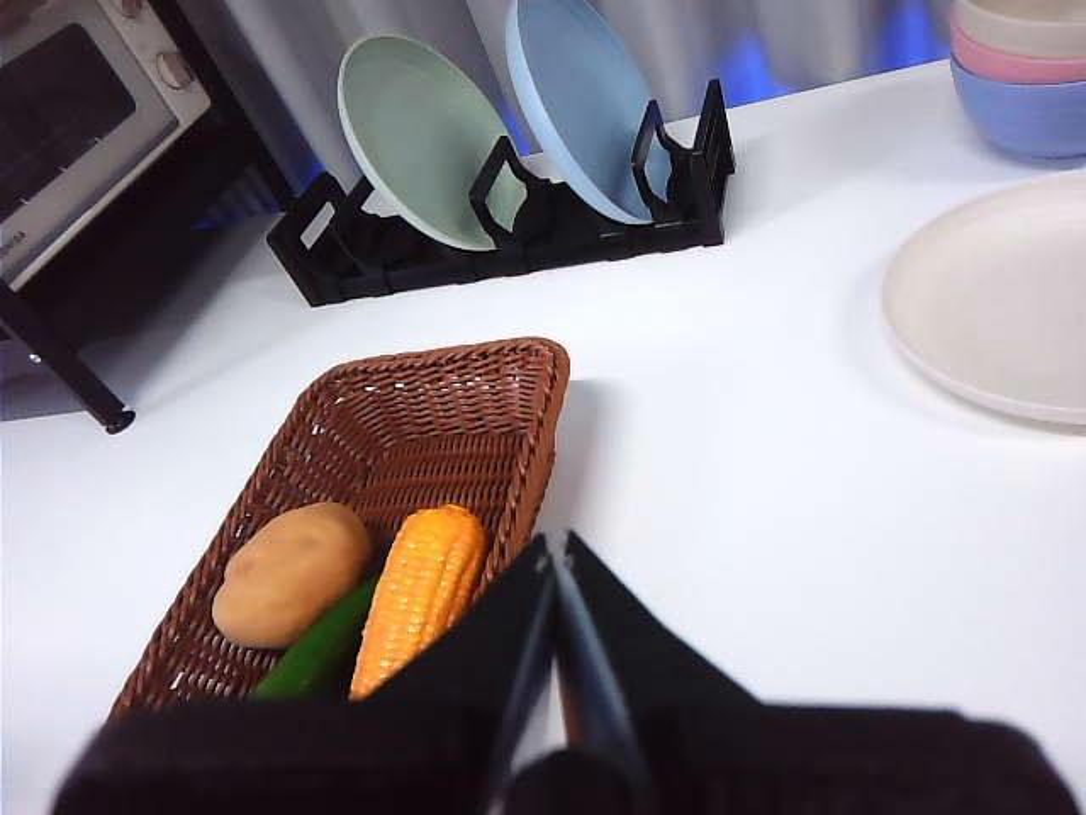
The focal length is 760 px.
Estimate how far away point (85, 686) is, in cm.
48.7
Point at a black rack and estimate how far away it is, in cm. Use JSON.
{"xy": [367, 255], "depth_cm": 73.2}
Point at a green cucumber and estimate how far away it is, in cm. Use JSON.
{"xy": [314, 663], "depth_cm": 37.3}
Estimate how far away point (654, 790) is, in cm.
6.6
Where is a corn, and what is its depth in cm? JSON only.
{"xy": [428, 581], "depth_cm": 36.2}
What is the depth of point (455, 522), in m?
0.382
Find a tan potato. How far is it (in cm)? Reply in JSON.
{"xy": [307, 559], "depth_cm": 40.3}
